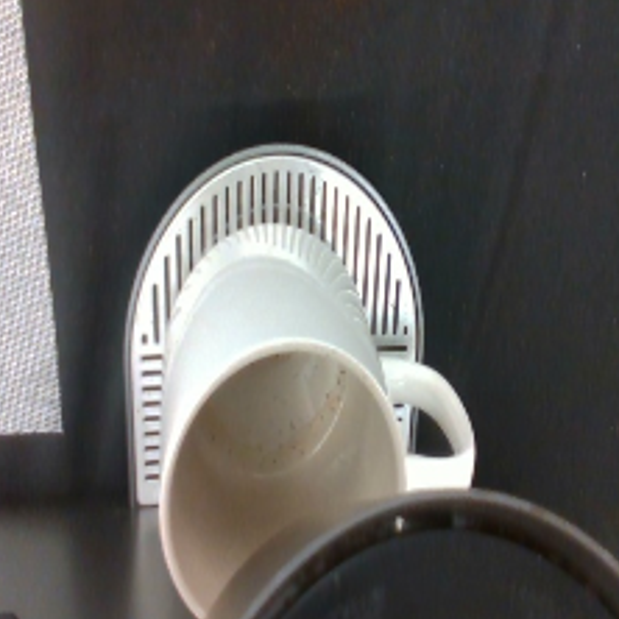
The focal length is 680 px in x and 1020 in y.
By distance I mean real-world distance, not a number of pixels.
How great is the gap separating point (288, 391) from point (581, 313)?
173 millimetres

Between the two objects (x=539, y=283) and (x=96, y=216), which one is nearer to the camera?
(x=96, y=216)

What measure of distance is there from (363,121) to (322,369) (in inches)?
3.39

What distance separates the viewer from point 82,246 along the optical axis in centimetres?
34.0

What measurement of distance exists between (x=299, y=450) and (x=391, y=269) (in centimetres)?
7.7

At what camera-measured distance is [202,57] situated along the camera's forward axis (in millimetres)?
325

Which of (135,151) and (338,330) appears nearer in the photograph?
(338,330)

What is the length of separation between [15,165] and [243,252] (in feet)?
0.37

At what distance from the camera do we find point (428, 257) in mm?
368

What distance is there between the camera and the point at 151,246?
0.32 metres

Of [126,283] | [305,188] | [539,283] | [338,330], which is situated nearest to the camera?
[338,330]

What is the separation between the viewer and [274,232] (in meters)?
0.31

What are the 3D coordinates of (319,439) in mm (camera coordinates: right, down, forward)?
(5, 44, 349)

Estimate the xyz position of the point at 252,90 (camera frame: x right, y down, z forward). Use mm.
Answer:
(-28, -71, 332)

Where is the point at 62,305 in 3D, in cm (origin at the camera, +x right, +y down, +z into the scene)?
(-12.3, -0.1, 34.7)

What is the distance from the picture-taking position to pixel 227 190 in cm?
31.9

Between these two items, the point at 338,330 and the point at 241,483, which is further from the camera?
the point at 241,483

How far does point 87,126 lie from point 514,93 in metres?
0.21

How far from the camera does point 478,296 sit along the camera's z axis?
37.8cm

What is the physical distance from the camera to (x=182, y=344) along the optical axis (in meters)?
0.30

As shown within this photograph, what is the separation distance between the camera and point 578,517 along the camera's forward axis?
1.393 feet

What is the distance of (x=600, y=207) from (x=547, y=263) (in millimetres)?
34

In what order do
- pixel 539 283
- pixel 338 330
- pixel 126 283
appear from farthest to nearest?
pixel 539 283 > pixel 126 283 > pixel 338 330
